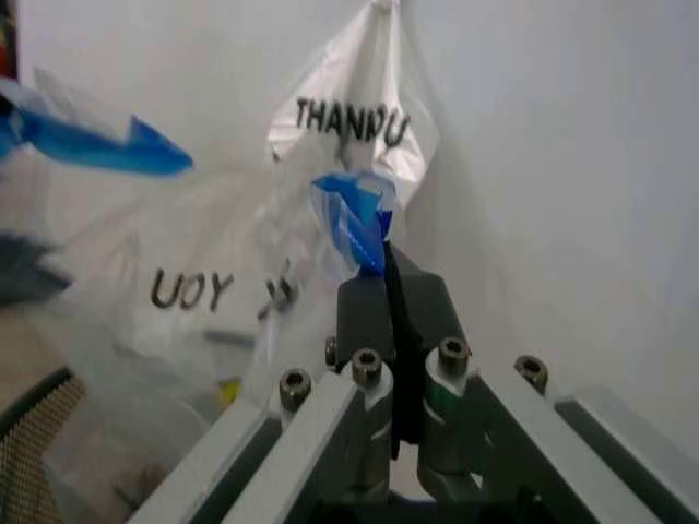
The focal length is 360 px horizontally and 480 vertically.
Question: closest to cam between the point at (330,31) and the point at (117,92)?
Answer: The point at (330,31)

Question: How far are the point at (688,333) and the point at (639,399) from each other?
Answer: 0.07 meters

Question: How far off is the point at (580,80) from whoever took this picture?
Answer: 0.40 meters

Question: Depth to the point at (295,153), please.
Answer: 0.50 meters

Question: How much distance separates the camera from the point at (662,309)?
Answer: 0.40 meters

